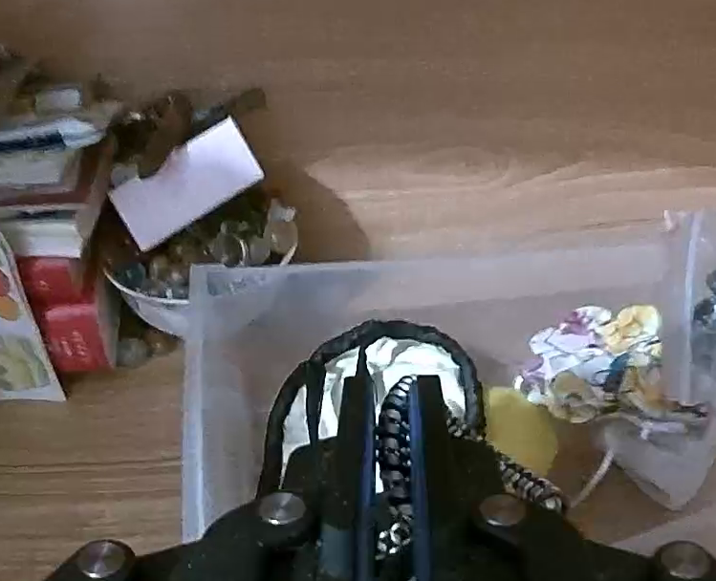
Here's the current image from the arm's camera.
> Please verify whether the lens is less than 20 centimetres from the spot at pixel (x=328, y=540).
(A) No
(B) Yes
B
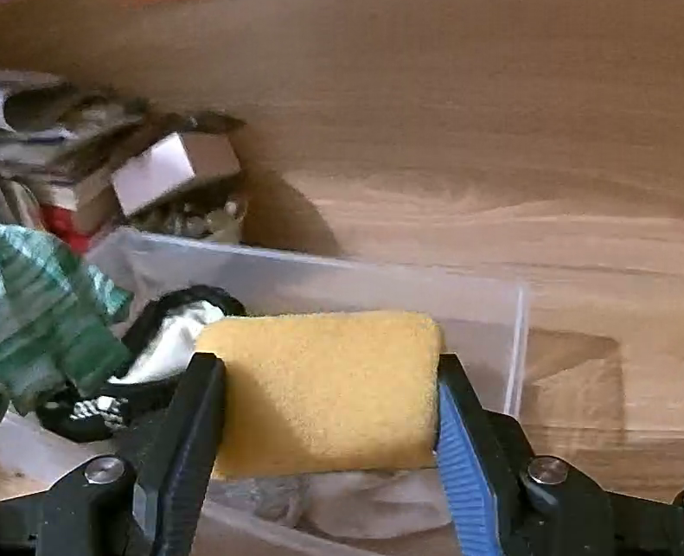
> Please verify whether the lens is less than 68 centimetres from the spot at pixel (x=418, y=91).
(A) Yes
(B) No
A
